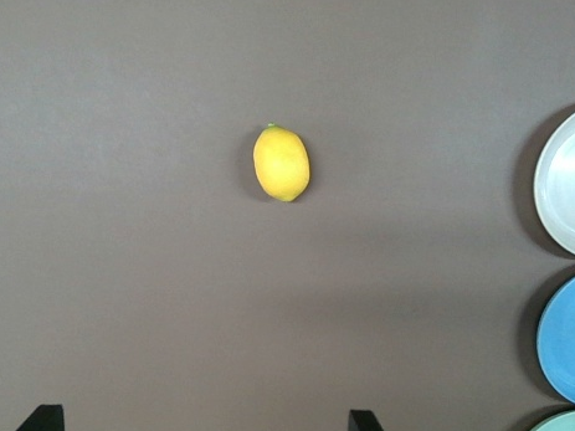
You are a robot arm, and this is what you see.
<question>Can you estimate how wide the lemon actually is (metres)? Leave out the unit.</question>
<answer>0.061</answer>
